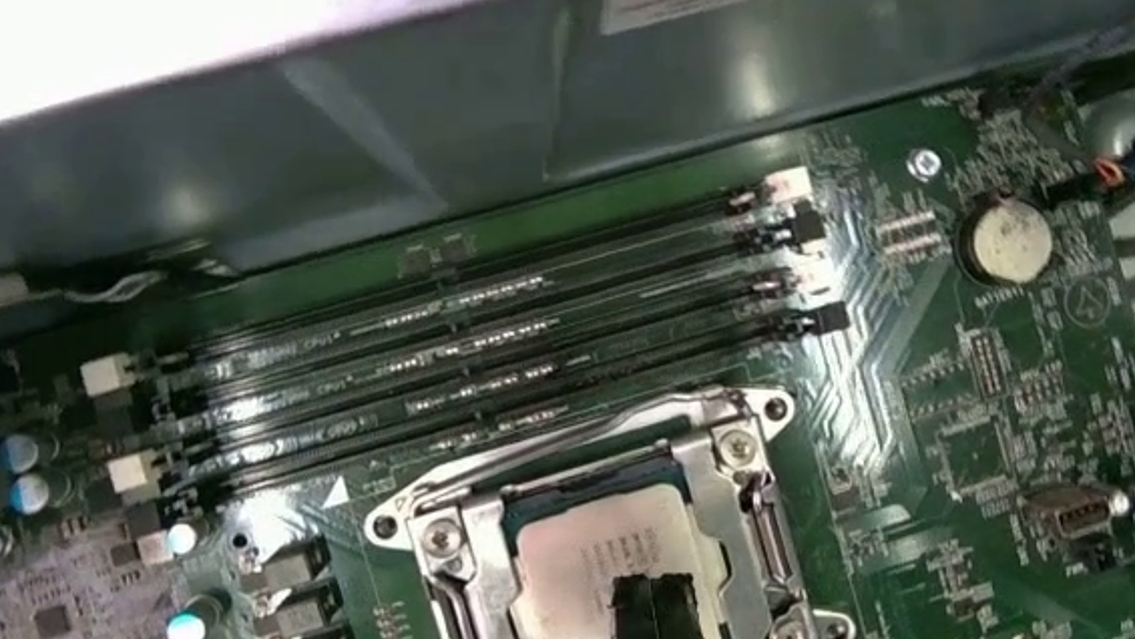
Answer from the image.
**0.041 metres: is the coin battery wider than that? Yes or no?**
No

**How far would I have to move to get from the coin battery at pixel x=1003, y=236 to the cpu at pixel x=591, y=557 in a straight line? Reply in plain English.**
roughly 0.124 metres

